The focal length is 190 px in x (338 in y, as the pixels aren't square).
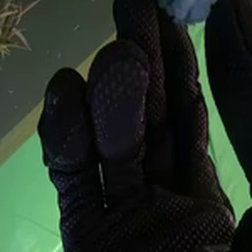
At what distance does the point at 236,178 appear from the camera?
0.953 metres

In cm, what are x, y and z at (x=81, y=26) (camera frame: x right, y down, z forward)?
(-5.2, -6.7, 22.8)

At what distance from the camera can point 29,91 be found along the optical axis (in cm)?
25.1

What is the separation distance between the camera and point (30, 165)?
0.806 metres

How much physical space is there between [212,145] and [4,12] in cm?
96.4

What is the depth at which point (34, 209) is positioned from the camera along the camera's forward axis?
0.802 meters

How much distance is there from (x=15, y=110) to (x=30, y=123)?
98 mm

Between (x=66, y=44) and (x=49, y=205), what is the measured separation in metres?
0.681

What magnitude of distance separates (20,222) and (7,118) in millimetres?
632

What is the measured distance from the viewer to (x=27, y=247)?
79.3 cm

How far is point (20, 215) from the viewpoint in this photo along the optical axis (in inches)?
31.11

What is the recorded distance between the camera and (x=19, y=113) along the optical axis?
278 mm

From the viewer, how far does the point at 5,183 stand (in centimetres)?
78.1

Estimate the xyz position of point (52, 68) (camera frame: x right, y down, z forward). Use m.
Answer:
(-0.095, -0.042, 0.252)

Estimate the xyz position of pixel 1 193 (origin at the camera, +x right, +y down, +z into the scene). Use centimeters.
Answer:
(-49.7, 15.3, 77.6)

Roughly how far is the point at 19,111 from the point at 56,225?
0.617 metres

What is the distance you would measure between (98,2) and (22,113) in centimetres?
15.5

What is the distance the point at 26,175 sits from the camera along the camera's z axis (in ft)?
2.622
